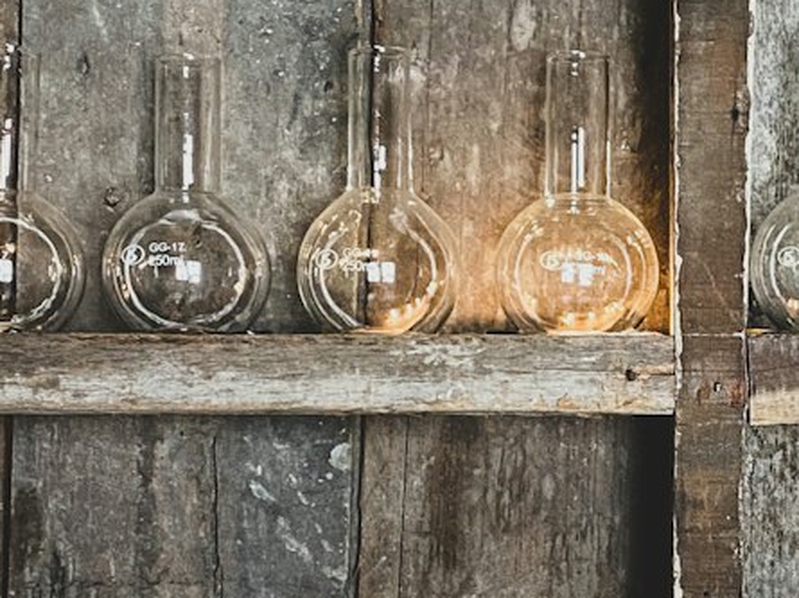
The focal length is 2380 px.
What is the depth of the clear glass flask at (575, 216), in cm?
165.8
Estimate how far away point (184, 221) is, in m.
1.664
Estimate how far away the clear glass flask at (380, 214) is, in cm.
166.0
